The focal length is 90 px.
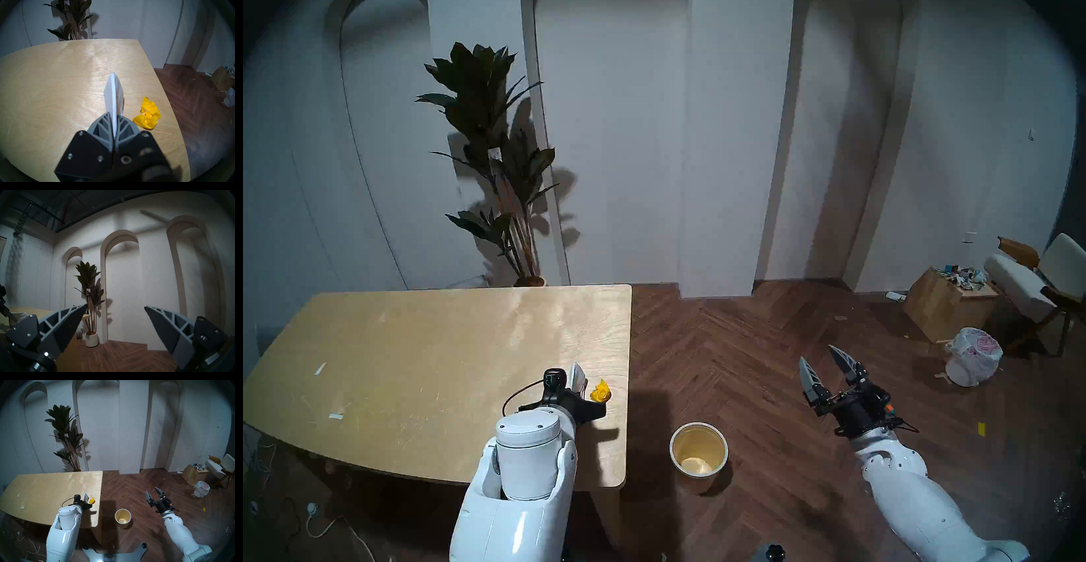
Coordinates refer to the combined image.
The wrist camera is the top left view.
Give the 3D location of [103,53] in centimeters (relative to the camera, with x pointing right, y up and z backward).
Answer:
(-4.3, 12.8, -30.5)

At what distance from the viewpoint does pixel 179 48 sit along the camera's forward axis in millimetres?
1494

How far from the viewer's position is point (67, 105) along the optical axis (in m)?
0.161

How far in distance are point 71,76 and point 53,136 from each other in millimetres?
144

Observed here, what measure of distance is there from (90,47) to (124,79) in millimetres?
232

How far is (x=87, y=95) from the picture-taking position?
177 millimetres

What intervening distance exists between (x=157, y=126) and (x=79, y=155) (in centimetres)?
12.0

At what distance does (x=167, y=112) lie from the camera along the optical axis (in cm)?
14.8

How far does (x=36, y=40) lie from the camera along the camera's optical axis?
4.495ft

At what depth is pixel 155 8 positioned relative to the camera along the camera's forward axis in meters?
0.952

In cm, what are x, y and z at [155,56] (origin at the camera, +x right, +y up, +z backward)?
(67.1, 57.3, -144.1)

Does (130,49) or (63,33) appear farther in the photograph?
(63,33)

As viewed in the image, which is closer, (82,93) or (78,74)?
(82,93)

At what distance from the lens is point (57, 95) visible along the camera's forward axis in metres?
0.176

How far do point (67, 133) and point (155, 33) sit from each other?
5.010 feet

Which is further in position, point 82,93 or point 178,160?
point 82,93

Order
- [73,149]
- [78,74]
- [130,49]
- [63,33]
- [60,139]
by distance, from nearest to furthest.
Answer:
[73,149], [60,139], [78,74], [130,49], [63,33]

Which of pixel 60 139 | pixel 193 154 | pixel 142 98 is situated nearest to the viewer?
pixel 60 139

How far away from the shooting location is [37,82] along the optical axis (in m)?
0.207

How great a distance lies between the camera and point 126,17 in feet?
3.924

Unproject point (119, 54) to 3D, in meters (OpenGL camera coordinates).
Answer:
(0.015, 0.123, -0.300)

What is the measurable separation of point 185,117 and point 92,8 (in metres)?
1.898

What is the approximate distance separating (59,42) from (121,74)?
0.403 meters
